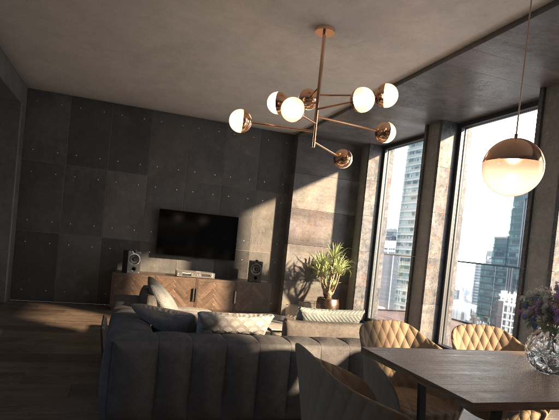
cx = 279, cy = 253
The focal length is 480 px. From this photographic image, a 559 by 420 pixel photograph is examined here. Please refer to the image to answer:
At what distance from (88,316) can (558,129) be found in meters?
5.82

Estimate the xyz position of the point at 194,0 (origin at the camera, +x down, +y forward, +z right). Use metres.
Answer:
(-2.00, 3.81, -0.68)

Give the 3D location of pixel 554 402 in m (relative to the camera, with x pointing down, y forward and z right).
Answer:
(0.52, 1.69, 0.97)

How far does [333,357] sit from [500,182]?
1.66 meters

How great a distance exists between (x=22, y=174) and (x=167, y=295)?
4.18 metres

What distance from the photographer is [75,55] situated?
5.36m

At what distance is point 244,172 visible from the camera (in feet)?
26.1

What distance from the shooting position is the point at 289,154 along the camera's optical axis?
8.18 m

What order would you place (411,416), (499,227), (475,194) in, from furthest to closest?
(475,194) → (499,227) → (411,416)

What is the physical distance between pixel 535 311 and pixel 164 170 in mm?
6368

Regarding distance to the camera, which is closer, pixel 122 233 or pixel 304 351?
pixel 304 351

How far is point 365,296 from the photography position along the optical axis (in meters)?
8.21

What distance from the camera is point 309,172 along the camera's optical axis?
8.11 metres

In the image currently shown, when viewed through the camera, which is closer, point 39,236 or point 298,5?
point 298,5

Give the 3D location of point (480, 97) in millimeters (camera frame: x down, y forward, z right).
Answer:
(-1707, 5263, 2196)

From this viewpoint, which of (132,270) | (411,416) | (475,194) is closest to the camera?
(411,416)

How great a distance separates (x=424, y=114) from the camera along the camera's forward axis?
240 inches

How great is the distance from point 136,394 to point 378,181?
6.27m

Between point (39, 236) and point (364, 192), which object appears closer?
point (39, 236)

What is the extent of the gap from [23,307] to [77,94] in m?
3.12

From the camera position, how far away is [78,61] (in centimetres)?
555

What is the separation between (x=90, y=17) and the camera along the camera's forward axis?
4320 mm

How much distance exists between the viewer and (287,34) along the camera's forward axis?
427 cm
